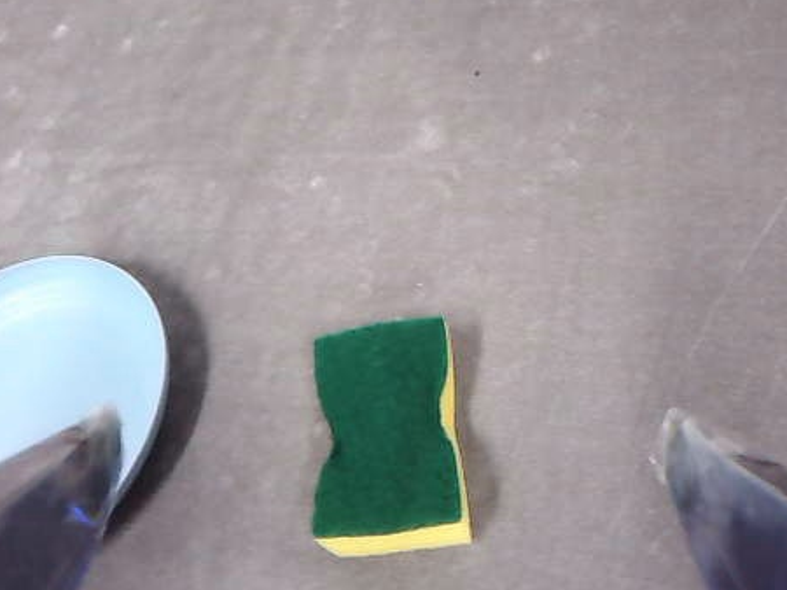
<question>Splitting the image down the middle and listing items per half, on which half's list, left or right, does the plate @ 51,340 appear?</question>
<answer>Left.</answer>
<question>Swinging the camera to the right, is the plate @ 51,340 lost from view earlier or later than the middle of the current shot?</question>
<answer>Earlier.</answer>
